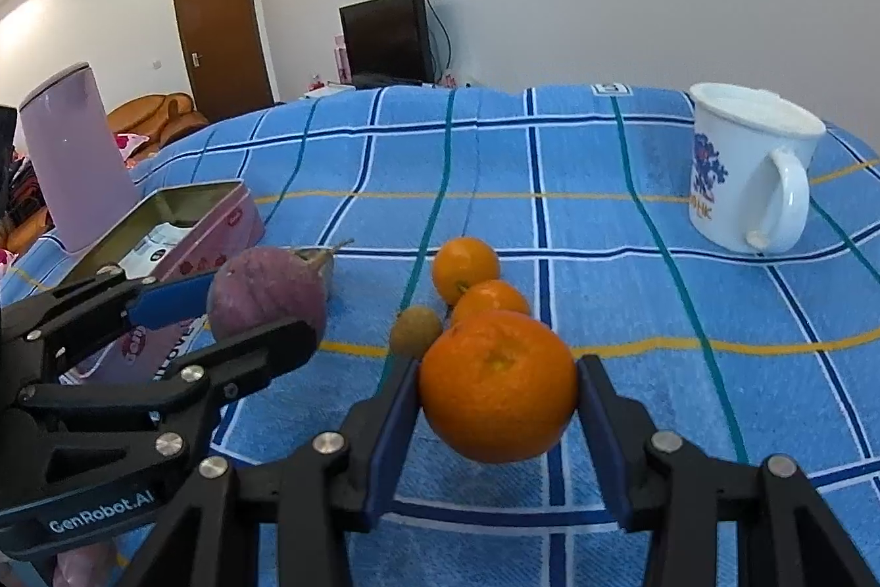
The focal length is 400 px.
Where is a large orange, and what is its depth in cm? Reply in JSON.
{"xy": [497, 382], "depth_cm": 10.0}
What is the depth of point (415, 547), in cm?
11.6
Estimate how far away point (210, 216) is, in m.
0.234
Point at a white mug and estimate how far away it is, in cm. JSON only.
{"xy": [753, 141], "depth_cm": 19.1}
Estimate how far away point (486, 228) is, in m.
0.275
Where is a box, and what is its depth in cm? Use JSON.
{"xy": [223, 227], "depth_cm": 24.6}
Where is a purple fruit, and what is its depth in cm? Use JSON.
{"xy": [263, 286], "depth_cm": 12.3}
